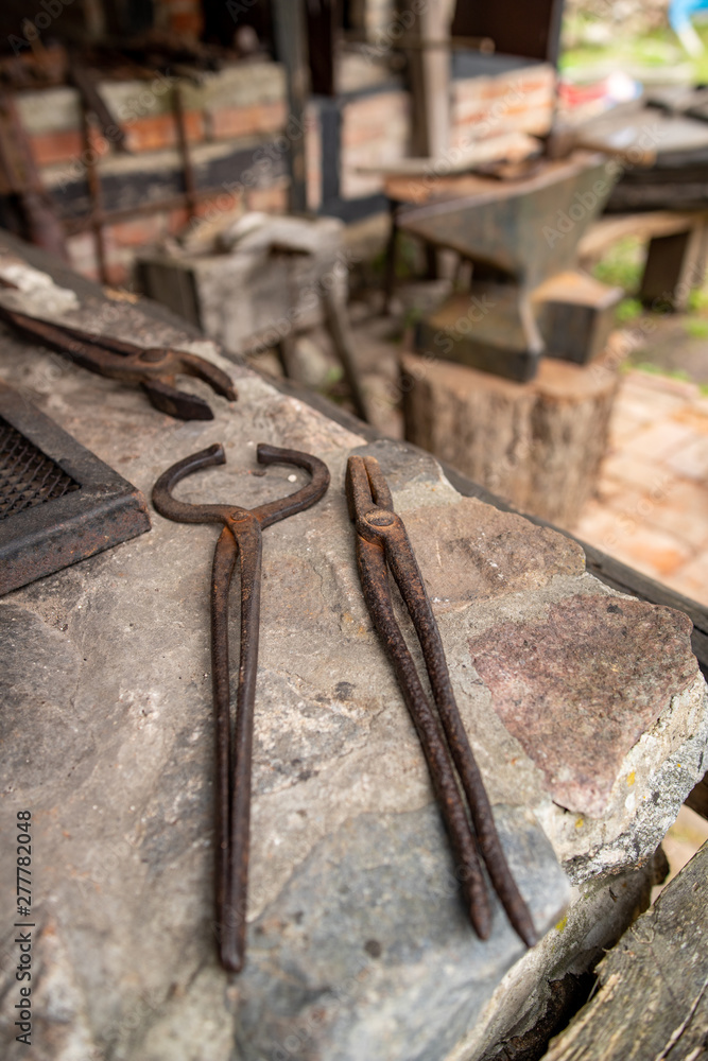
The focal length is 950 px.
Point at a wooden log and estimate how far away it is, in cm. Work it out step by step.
Pixel: (516, 428)
Edges: (403, 398), (603, 453)
Span in pixels = sqrt((603 - 403)^2 + (453 - 398)^2) = 207 px
Real span: about 36.9 cm
Depth = focal length * real span / span in pixels = 950 * 36.9 / 207 = 169.3 cm
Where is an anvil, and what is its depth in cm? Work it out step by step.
Pixel: (516, 265)
Edges: (507, 180), (529, 378)
Span in pixels = sqrt((529 - 507)^2 + (378 - 180)^2) = 199 px
Real span: about 35.0 cm
Depth = focal length * real span / span in pixels = 950 * 35.0 / 199 = 167.1 cm
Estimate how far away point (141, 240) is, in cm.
201.1
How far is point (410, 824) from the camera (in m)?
0.758
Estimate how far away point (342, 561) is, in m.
0.901
